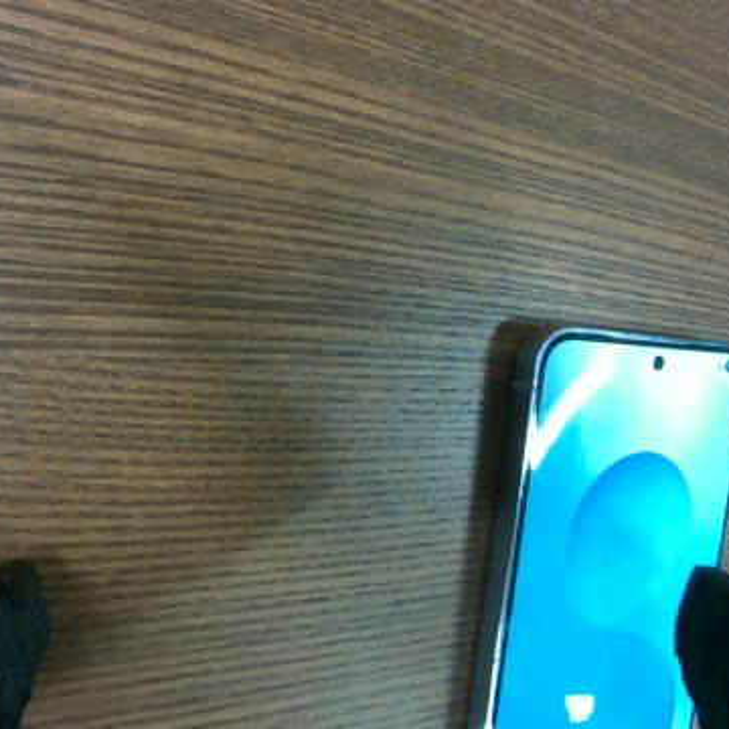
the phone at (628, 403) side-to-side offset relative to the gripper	right 5.8 centimetres
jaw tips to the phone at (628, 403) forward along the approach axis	5.7 centimetres
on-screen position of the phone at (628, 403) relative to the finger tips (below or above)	above
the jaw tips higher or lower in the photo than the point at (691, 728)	higher
